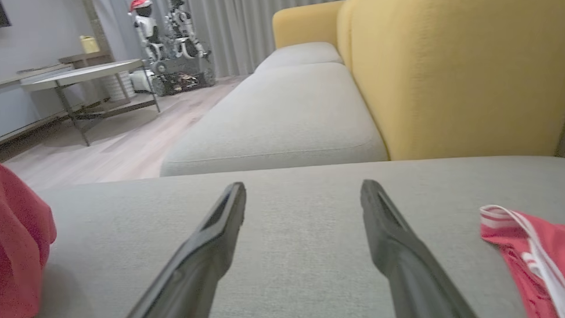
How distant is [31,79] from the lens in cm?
217.1

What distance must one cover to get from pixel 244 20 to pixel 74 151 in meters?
2.46

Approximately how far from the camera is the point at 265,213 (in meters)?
0.36

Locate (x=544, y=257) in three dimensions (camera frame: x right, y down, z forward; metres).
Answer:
(0.207, 0.078, 0.206)

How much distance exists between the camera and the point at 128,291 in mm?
288

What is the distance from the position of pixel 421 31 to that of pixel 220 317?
51.8 centimetres

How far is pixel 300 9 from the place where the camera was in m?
2.72

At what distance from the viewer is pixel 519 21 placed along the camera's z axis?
427 mm

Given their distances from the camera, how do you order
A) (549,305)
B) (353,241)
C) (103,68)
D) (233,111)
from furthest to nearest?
(103,68), (233,111), (353,241), (549,305)

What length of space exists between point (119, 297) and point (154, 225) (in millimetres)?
112

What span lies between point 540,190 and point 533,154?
24.8 centimetres

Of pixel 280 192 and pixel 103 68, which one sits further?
pixel 103 68

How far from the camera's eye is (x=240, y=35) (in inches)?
143.30

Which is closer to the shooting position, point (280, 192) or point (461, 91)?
point (280, 192)

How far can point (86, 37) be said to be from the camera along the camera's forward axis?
288.9 cm

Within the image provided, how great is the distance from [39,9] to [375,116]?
10.988 ft

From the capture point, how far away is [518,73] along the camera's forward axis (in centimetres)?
45.7

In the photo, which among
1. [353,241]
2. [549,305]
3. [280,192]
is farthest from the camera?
[280,192]

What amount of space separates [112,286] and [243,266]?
13.8 cm

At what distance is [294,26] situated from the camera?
275.1 centimetres

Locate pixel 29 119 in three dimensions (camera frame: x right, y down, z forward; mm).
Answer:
(-1907, -295, 2213)

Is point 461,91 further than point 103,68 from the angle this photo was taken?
No

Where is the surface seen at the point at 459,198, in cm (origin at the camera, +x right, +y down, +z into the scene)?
(21.9, 4.9, 33.8)
